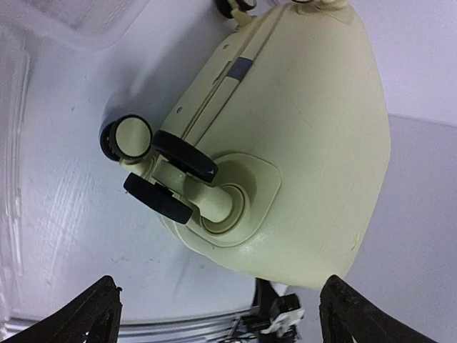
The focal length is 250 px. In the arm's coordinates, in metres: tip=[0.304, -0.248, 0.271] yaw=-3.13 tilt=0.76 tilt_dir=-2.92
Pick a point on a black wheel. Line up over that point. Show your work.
Black wheel: at (184, 156)
Going straight down, the gripper lands at: (81, 164)
Error right in the picture ≈ 0.031 m
Error up in the picture ≈ 0.040 m
Picture right, in the arm's axes = (cos(yaw), sin(yaw)) = (cos(-3.13), sin(-3.13)) = (-1.000, -0.012)
Picture up, in the arm's axes = (-sin(yaw), cos(yaw)) = (0.012, -1.000)
Move = error right · picture right + error up · picture up = 0.031 · (-1.000, -0.012) + 0.040 · (0.012, -1.000) = (-0.031, -0.040) m
Target = tip + move = (0.304, -0.248) + (-0.031, -0.040) = (0.273, -0.288) m
Distance to move = √((-0.031)² + (-0.040)²) = 0.051 m
Lined up before moving (within 0.02 m)? 0.051 ≥ 0.02, so no
